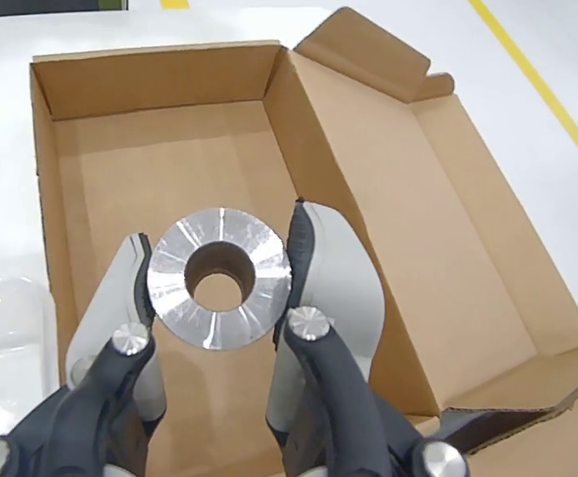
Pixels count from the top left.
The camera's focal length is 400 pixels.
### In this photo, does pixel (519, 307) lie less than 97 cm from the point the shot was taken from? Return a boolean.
true

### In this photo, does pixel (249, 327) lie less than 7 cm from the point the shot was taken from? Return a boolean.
false

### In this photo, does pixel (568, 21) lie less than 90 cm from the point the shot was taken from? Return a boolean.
false

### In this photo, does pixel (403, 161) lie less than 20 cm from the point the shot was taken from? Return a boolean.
false

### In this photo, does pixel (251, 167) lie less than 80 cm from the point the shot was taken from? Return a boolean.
true

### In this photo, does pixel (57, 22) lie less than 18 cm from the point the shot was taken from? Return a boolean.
false

